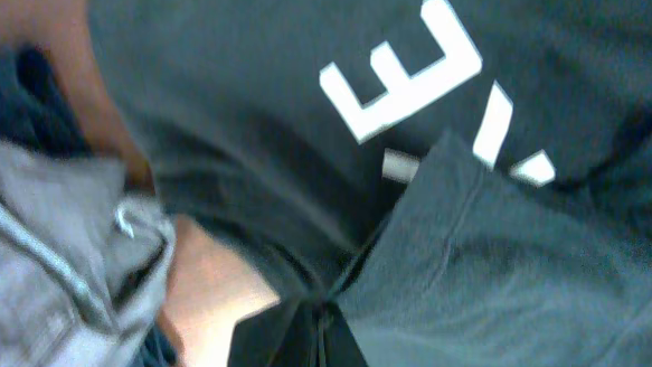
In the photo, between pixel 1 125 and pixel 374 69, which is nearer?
pixel 374 69

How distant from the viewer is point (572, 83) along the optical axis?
0.204 meters

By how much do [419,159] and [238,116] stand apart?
119 millimetres

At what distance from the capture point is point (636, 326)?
20.5cm

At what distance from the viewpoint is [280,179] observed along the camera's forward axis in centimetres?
23.3

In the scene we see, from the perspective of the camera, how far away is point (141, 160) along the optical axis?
0.258 meters

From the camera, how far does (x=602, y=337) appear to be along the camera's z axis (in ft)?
0.688

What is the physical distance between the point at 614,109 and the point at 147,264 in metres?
0.304

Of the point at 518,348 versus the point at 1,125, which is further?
the point at 1,125

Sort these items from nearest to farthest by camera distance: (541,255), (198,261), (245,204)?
(541,255) < (245,204) < (198,261)

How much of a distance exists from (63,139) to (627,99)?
14.05 inches

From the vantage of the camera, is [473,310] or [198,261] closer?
[473,310]

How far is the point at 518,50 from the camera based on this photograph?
8.17 inches

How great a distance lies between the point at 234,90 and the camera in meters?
0.237

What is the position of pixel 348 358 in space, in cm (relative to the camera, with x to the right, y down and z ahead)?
(0.4, 3.1, 6.3)

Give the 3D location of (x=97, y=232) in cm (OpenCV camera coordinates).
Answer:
(-15.0, 3.2, 23.5)

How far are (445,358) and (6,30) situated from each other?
38.6 cm

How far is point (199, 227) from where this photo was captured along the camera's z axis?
0.257 meters

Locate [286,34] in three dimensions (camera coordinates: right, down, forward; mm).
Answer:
(-24, -93, 227)

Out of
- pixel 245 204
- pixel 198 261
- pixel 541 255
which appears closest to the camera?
pixel 541 255

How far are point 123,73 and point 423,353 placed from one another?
272 mm

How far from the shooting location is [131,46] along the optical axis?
0.246m

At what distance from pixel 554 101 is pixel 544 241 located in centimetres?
7.9
